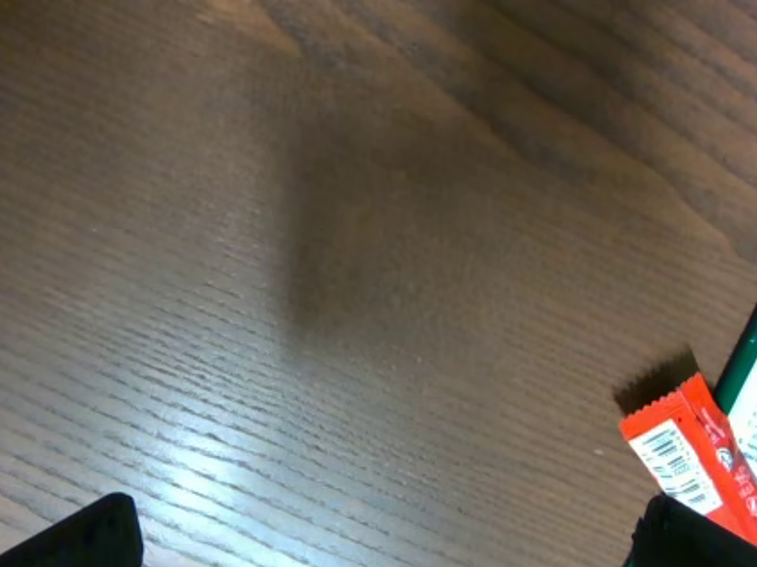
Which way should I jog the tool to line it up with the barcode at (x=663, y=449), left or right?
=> right
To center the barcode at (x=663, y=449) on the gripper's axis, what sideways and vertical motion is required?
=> 9.3cm right, then 5.0cm down
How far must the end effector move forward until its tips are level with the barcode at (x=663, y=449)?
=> ~8.3cm
